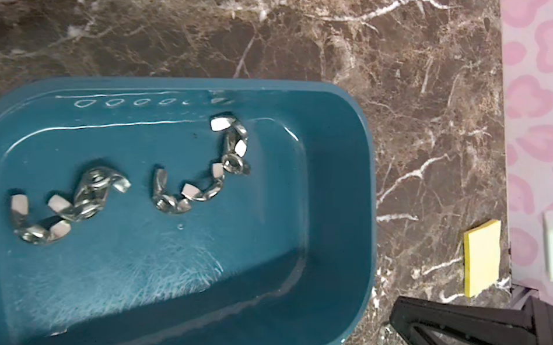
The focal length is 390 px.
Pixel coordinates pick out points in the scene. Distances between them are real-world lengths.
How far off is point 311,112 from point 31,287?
201 millimetres

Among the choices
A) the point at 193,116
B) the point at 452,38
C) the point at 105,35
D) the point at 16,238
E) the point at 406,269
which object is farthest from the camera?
the point at 452,38

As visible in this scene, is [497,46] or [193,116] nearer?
[193,116]

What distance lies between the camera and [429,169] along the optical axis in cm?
44.3

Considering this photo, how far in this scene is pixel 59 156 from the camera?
0.210m

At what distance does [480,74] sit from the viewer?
19.78 inches

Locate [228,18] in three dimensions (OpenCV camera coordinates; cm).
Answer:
(-3.5, -10.2, 27.4)

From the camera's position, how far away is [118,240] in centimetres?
23.3

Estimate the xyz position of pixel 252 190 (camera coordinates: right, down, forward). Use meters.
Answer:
(-0.019, 0.012, 0.292)

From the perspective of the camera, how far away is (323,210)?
31.1 centimetres

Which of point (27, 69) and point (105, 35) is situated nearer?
point (27, 69)

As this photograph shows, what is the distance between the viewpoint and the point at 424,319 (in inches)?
10.82

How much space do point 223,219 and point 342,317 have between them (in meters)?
0.105

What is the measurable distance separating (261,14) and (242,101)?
83 mm

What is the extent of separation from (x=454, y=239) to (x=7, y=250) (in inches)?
17.92

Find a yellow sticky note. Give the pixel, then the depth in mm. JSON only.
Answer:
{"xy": [482, 261], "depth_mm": 521}

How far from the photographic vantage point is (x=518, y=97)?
618mm

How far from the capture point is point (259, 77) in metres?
0.294
